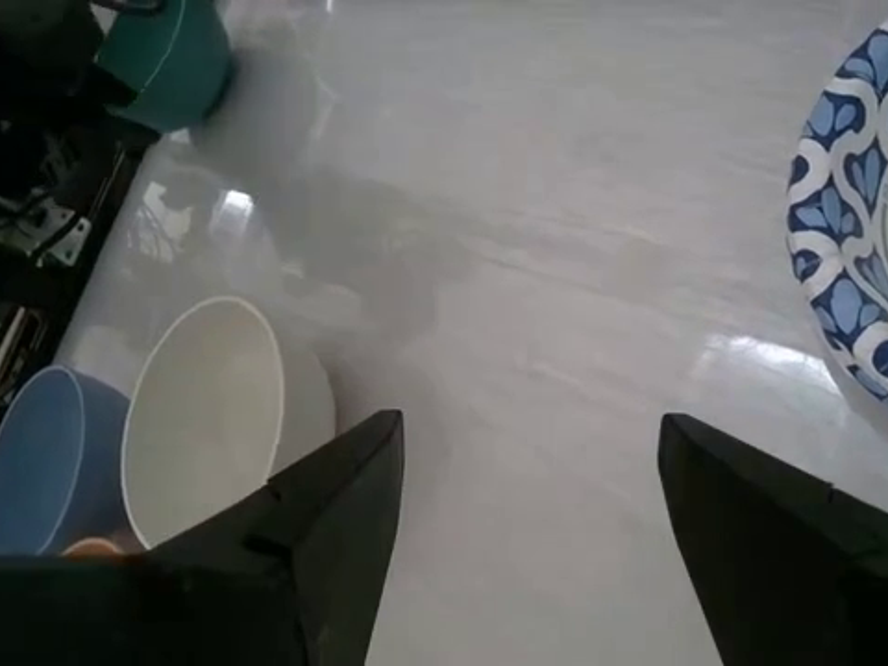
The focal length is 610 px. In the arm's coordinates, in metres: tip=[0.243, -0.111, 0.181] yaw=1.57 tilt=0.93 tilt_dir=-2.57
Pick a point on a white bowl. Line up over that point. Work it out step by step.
White bowl: at (232, 404)
Going straight down, the gripper lands at: (770, 520)
Error right in the picture ≈ -0.298 m
Error up in the picture ≈ 0.083 m
Picture right, in the arm's axes = (cos(yaw), sin(yaw)) = (cos(1.57), sin(1.57)) = (0.001, 1.000)
Picture up, in the arm's axes = (-sin(yaw), cos(yaw)) = (-1.000, 0.001)
Move = error right * picture right + error up * picture up = -0.298 * (0.001, 1.000) + 0.083 * (-1.000, 0.001) = (-0.083, -0.298) m
Target = tip + move = (0.243, -0.111) + (-0.083, -0.298) = (0.160, -0.409) m
Length of the move = sqrt((-0.083)^2 + (-0.298)^2) = 0.309 m
Lined up before moving (within 0.02 m)? 0.309 >= 0.02, so no
